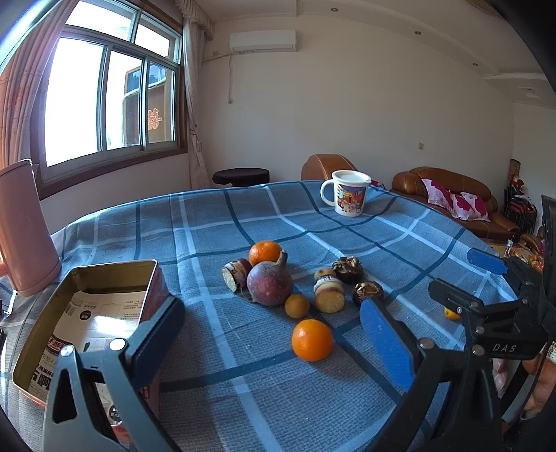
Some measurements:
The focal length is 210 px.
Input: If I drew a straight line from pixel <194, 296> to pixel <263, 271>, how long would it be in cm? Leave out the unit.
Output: 9.3
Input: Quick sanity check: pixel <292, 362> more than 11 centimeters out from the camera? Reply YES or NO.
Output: YES.
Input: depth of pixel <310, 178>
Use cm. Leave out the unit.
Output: 174.5
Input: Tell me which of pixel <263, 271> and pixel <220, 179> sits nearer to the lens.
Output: pixel <263, 271>
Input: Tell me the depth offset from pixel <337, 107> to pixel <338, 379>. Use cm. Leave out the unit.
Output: -195.2
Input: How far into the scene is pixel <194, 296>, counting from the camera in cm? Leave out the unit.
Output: 23.8
